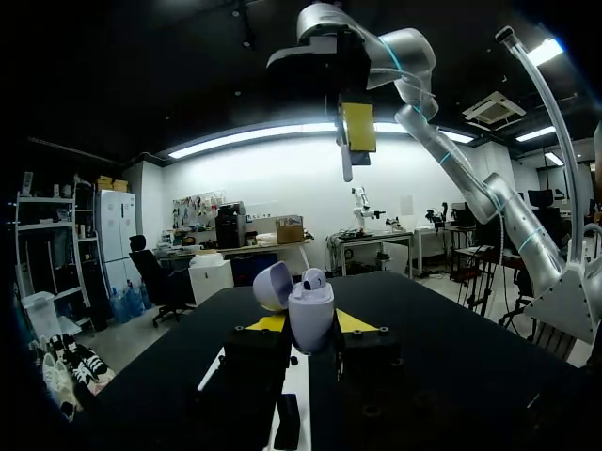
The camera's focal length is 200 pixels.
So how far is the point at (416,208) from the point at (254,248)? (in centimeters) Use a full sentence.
In the real scene, the point at (416,208) and the point at (254,248) are separated by 274.4 centimeters, point to point.
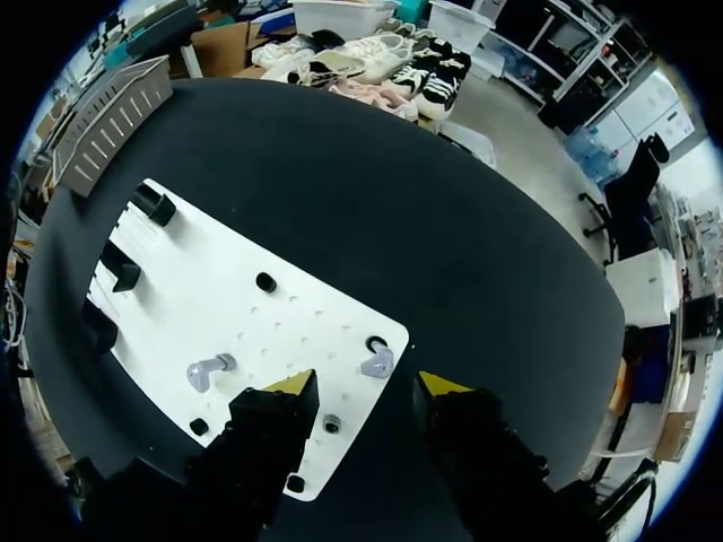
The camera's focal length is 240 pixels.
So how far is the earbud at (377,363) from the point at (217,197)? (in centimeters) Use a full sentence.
In the real scene, the earbud at (377,363) and the point at (217,197) are separated by 18.1 centimeters, point to point.
